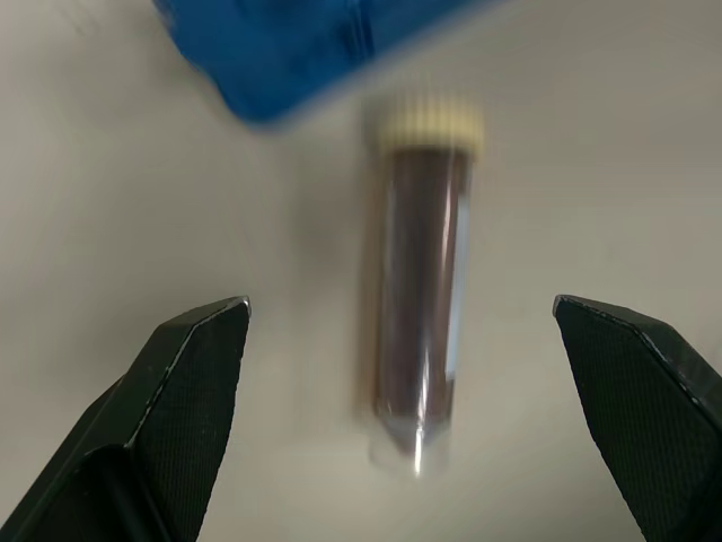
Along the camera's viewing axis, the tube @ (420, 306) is 148 mm out.
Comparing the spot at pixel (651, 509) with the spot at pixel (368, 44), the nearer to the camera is the spot at pixel (651, 509).
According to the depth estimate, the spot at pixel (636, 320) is 77 mm from the camera.
